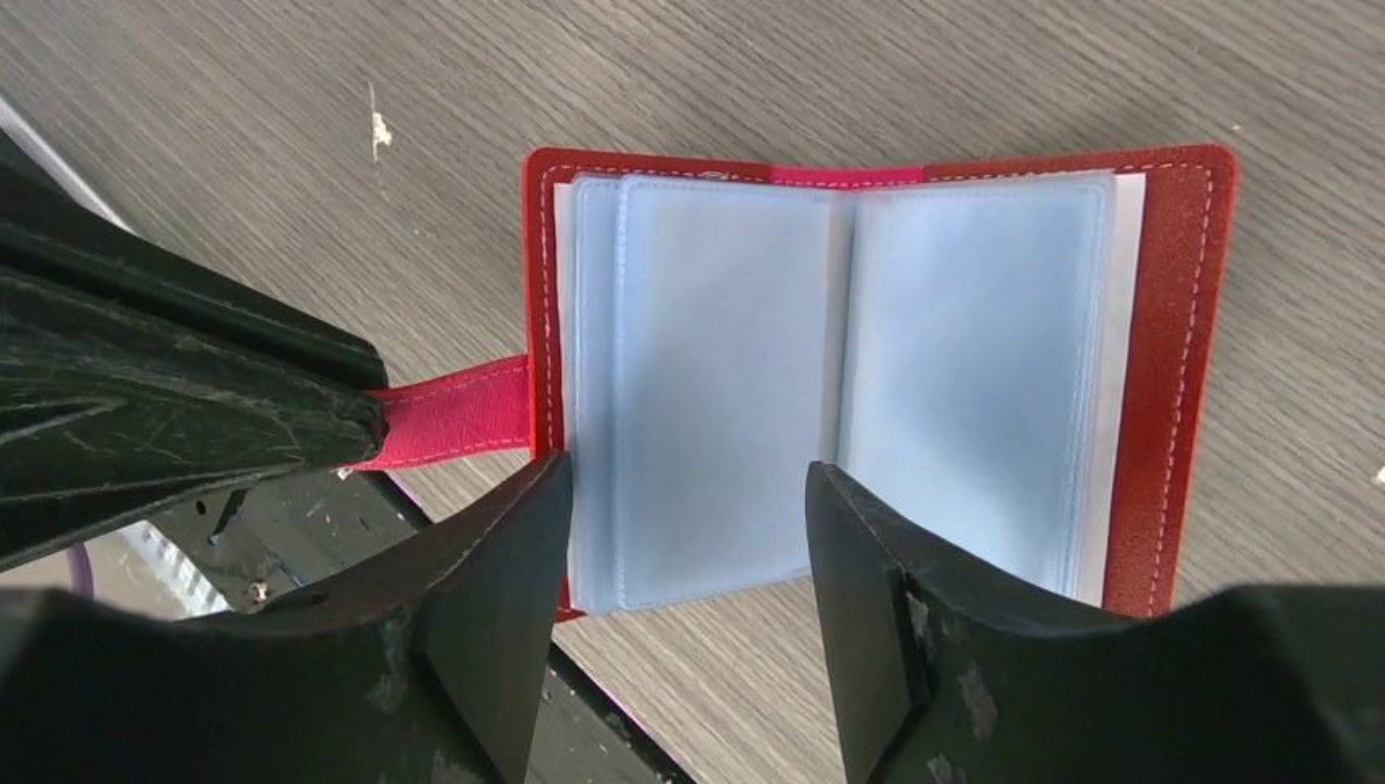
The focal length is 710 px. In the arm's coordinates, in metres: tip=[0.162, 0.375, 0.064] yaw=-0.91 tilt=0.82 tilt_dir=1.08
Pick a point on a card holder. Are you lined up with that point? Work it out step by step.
Card holder: at (850, 376)
Spot straight below the gripper: (688, 470)
Error right in the picture ≈ 0.026 m
Error up in the picture ≈ 0.018 m
Picture right, in the arm's axes = (cos(yaw), sin(yaw)) = (cos(-0.91), sin(-0.91)) = (0.614, -0.790)
Picture up, in the arm's axes = (-sin(yaw), cos(yaw)) = (0.790, 0.614)
Move = error right × picture right + error up × picture up = 0.026 × (0.614, -0.790) + 0.018 × (0.790, 0.614) = (0.030, -0.009) m
Goal = tip + move = (0.162, 0.375) + (0.030, -0.009) = (0.192, 0.366) m
Length of the move = √(0.030² + (-0.009)²) = 0.031 m
Lined up (within 0.02 m)? 0.031 ≥ 0.02, so no
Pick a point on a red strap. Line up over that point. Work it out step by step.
Red strap: at (466, 412)
Spot straight below the gripper: (688, 470)
Error right in the picture ≈ -0.034 m
Error up in the picture ≈ 0.015 m
Picture right, in the arm's axes = (cos(yaw), sin(yaw)) = (cos(-0.91), sin(-0.91)) = (0.614, -0.790)
Picture up, in the arm's axes = (-sin(yaw), cos(yaw)) = (0.790, 0.614)
Move = error right × picture right + error up × picture up = -0.034 × (0.614, -0.790) + 0.015 × (0.790, 0.614) = (-0.009, 0.036) m
Goal = tip + move = (0.162, 0.375) + (-0.009, 0.036) = (0.153, 0.411) m
Length of the move = √((-0.009)² + 0.036²) = 0.037 m
Lined up to begin with (within 0.02 m)? 0.037 ≥ 0.02, so no
